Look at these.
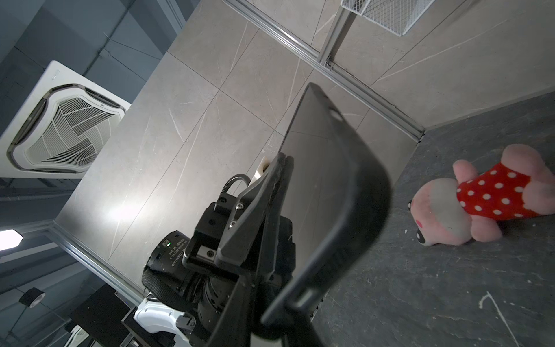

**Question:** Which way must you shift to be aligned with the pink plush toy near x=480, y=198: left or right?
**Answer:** right

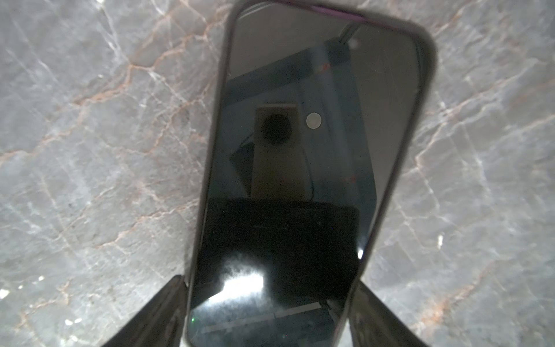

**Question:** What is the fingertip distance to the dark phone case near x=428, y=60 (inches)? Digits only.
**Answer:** 4.5

